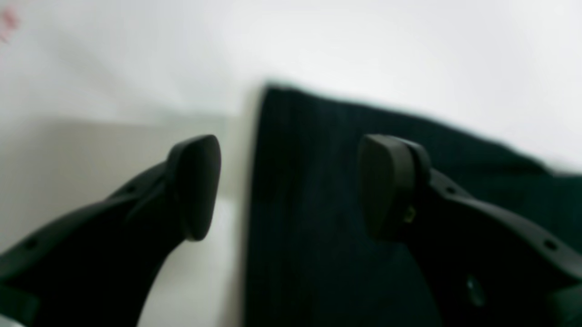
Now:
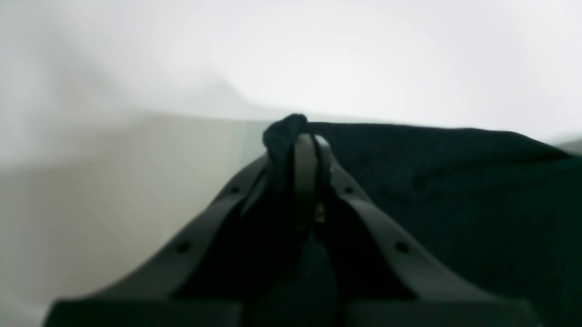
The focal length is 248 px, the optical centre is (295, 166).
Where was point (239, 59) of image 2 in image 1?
[300, 19]
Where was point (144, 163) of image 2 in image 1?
[187, 114]
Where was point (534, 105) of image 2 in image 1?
[563, 119]
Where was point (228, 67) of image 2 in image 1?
[288, 26]
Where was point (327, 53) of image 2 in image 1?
[387, 31]
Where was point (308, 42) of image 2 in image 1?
[370, 15]
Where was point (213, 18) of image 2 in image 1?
out of view
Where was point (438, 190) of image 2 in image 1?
[475, 188]
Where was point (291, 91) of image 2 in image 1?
[348, 63]
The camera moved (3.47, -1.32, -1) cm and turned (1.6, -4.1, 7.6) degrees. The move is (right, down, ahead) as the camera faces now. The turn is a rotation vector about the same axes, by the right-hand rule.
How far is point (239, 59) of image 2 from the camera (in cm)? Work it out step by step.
In image 1: (300, 19)
Lens distortion: small
Without the rotation = (300, 19) rotated by (-1.6, 4.1, -7.6) degrees = (299, 27)
Parallax in x = 299 − 239 = 60 px
Pixels from centre = 299 − 295 = 4 px
Depth = (focal length × move right − pixels from centre × move ahead) ÷ parallax = (248 × 3.47 − 4 × (-1)) ÷ 60 = (860.56 − (-4)) ÷ 60 = 864.56 ÷ 60 = 14.4 cm
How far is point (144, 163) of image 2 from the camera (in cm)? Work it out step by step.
In image 1: (187, 114)
Lens distortion: small
Without the rotation = (187, 114) rotated by (-1.6, 4.1, -7.6) degrees = (203, 136)
Parallax in x = 203 − 144 = 59 px
Pixels from centre = 203 − 295 = -92 px
Depth = (focal length × move right − pixels from centre × move ahead) ÷ parallax = (248 × 3.47 − (-92) × (-1)) ÷ 59 = (860.56 − 92) ÷ 59 = 768.56 ÷ 59 = 13.0 cm
